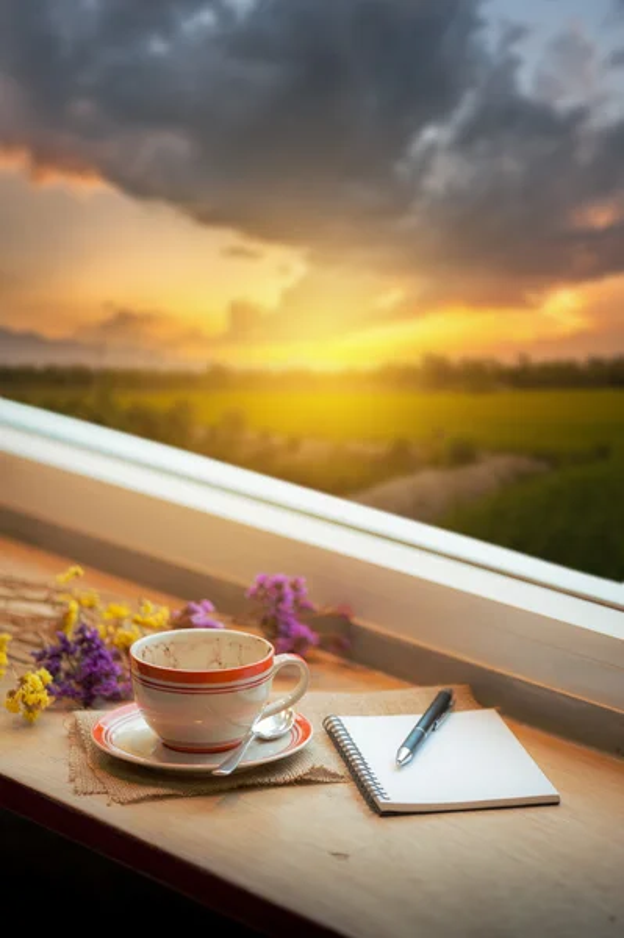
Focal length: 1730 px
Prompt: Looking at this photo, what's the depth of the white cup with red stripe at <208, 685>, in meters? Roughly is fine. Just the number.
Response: 1.15

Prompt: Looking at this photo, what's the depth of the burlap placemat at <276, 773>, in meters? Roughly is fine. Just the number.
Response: 1.18

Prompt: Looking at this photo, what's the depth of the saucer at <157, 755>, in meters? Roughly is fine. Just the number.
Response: 1.17

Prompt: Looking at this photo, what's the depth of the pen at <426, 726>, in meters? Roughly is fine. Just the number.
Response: 1.26

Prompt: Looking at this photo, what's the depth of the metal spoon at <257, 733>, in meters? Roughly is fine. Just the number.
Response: 1.21

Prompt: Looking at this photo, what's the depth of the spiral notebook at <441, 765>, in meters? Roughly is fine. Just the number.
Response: 1.21

